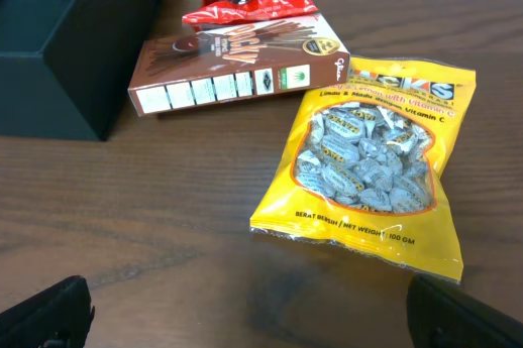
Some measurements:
1. To grab the yellow bag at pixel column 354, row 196, do I steer left or right?
Right!
2. Identify whether the end effector should move up or down in the wrist image to point at the brown biscuit-stick box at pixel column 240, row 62.
Head up to aim at the brown biscuit-stick box.
